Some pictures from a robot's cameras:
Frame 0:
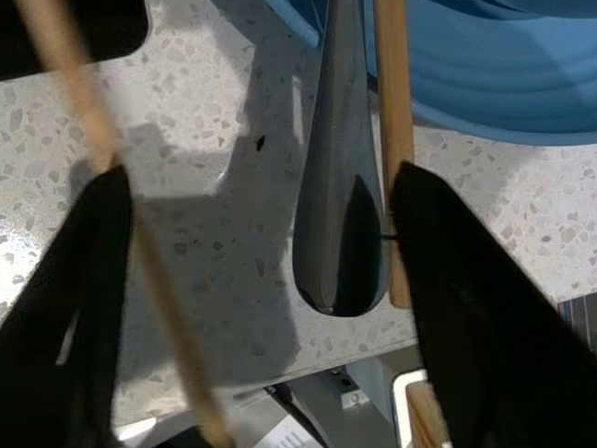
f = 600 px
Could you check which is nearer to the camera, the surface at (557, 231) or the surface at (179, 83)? The surface at (179, 83)
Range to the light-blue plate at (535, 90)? 0.166 meters
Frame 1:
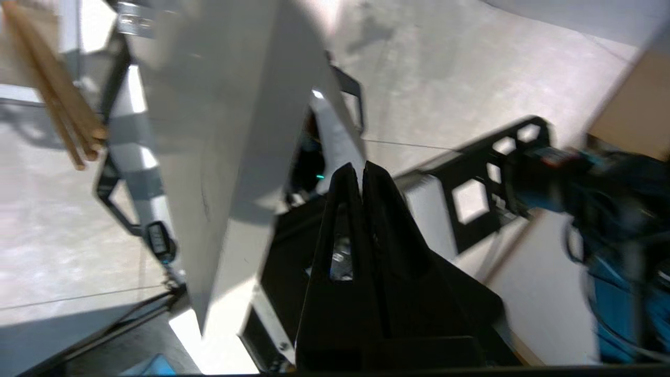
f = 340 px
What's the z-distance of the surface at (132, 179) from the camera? 0.627 meters
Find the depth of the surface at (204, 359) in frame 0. 0.166 meters
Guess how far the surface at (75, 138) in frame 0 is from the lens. 0.155 meters
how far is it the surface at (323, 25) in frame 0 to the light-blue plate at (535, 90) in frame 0 0.066 meters
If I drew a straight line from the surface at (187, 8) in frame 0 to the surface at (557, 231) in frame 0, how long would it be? 0.124 meters
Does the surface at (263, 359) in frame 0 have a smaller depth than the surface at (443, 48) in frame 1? Yes
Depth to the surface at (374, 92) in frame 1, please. 1.169 meters
